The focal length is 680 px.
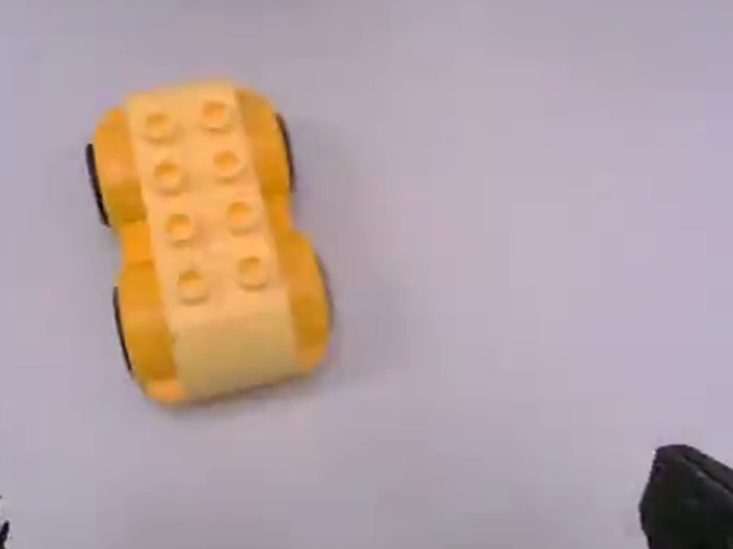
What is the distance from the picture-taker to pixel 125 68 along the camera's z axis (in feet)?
0.774

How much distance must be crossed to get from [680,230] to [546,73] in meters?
0.076

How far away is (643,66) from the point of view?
27.4 cm

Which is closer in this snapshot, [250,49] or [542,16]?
[250,49]

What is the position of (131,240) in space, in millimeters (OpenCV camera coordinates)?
(-66, -9, 187)

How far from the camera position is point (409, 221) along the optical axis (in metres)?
0.233

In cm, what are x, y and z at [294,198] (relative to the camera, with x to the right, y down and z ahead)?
(-2.5, -2.6, 22.9)

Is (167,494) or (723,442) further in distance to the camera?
(723,442)

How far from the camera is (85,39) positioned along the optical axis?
0.237 metres

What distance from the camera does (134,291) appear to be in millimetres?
173

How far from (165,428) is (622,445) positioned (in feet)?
0.458

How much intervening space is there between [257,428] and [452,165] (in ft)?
0.370

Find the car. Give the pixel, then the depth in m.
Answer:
(205, 223), 0.179 m

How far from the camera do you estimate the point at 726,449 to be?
0.737 ft

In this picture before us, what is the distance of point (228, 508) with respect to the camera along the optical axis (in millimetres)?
193

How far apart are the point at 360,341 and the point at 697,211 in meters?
0.135

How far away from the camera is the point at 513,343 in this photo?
225 millimetres

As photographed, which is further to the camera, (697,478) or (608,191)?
(608,191)
